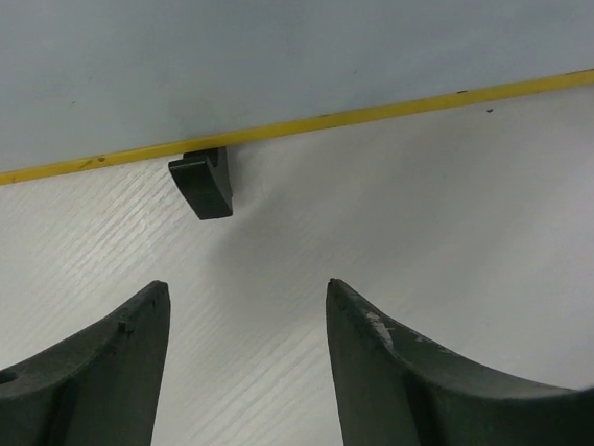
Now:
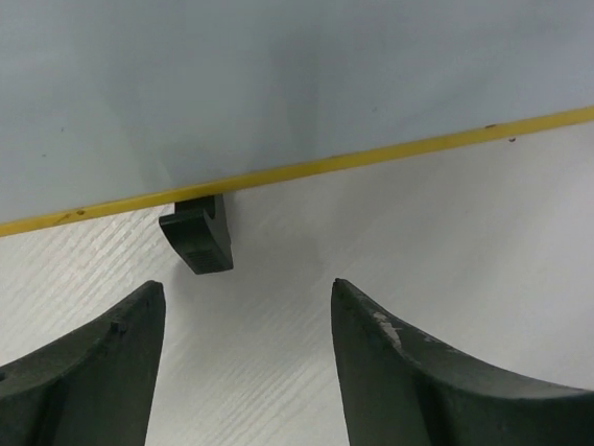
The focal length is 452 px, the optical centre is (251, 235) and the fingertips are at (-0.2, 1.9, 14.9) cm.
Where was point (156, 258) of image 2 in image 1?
[166, 207]
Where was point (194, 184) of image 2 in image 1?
[201, 136]
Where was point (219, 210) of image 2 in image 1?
[222, 160]
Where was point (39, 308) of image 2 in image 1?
[62, 249]
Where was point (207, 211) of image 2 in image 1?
[210, 159]
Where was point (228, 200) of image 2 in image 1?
[230, 152]
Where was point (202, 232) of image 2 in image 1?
[205, 178]
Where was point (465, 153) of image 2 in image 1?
[442, 119]
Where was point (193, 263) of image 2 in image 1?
[197, 207]
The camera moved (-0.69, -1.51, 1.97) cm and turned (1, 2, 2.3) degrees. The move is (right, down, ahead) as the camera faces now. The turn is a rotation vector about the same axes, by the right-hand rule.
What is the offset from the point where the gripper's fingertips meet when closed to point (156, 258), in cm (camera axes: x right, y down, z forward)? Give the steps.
Same point in image 1: (166, 207)
Lens distortion: small
With the camera's turn undone = (166, 207) rotated by (-1, -2, -2.3) degrees = (149, 219)
Shift in y = 219 − 258 = -39 px
Pixels from centre = 219 − 235 = -16 px
Depth = (focal length × move down − pixels from centre × move ahead) ÷ shift = (452 × (-1.51) − (-16) × 1.97) ÷ (-39) = (-682.52 − (-31.52)) ÷ (-39) = -651 ÷ (-39) = 16.7 cm
Right of the camera = (x − centre x) × depth ÷ focal length = (156 − 251) × 16.7 ÷ 452 = -3.5 cm
Down from the camera = (y − centre y) × depth ÷ focal length = (258 − 235) × 16.7 ÷ 452 = 0.8 cm
Offset = (right, down, depth) − fingertips = (-3.5, 0.8, 16.7) − (-0.2, 1.9, 14.9) = (-3.3, -1.1, 1.8) cm
Would the fingertips close on that exact spot? no
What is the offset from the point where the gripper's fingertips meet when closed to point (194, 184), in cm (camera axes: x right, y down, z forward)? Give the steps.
Same point in image 1: (201, 136)
Lens distortion: small
With the camera's turn undone = (201, 136) rotated by (-1, -2, -2.3) degrees = (181, 146)
Shift in y = 146 − 184 = -38 px
Pixels from centre = 146 − 235 = -89 px
Depth = (focal length × move down − pixels from centre × move ahead) ÷ shift = (452 × (-1.51) − (-89) × 1.97) ÷ (-38) = (-682.52 − (-175.33)) ÷ (-38) = -507.19 ÷ (-38) = 13.3 cm
Right of the camera = (x − centre x) × depth ÷ focal length = (194 − 251) × 13.3 ÷ 452 = -1.7 cm
Down from the camera = (y − centre y) × depth ÷ focal length = (184 − 235) × 13.3 ÷ 452 = -1.5 cm
Offset = (right, down, depth) − fingertips = (-1.7, -1.5, 13.3) − (-0.2, 1.9, 14.9) = (-1.5, -3.4, -1.6) cm
Would the fingertips close on that exact spot? no
